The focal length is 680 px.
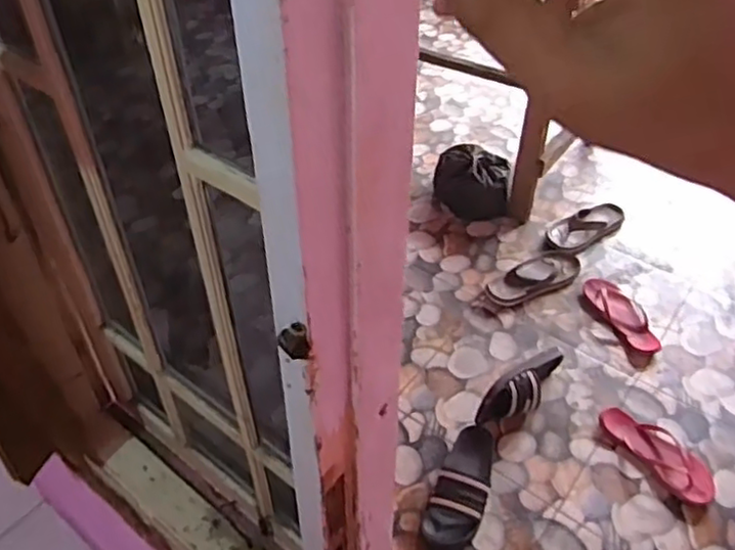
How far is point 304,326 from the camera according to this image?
44.1cm

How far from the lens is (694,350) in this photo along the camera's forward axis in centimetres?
166.3

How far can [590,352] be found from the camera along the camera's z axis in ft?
5.369

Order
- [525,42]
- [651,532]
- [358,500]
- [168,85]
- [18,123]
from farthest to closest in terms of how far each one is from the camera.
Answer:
[651,532]
[18,123]
[358,500]
[168,85]
[525,42]

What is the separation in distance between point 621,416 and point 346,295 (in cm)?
122.0

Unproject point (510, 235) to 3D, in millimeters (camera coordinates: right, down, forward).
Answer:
(409, -115, 1965)

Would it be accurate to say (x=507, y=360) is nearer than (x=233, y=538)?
No

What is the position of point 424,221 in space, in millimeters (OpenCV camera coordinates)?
(160, -154, 1925)

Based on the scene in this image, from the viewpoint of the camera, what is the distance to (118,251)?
867mm

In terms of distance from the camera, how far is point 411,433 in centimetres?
146.6

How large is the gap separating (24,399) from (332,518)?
606 mm

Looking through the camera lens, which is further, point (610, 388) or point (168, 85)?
point (610, 388)

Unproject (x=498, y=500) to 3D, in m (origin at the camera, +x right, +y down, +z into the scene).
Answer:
(0.255, 0.439, 1.358)

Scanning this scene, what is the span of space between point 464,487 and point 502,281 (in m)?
0.594

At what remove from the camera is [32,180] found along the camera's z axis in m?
0.915

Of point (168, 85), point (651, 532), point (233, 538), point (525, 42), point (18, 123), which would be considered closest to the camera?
point (525, 42)

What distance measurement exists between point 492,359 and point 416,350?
0.587 ft

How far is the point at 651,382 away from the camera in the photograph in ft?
5.153

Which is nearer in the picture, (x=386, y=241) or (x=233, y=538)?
(x=386, y=241)

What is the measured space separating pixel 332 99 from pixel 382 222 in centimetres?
10.3

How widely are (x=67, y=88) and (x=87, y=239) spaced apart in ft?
1.115

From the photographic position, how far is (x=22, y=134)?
2.819 feet

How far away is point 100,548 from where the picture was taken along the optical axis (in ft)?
5.536
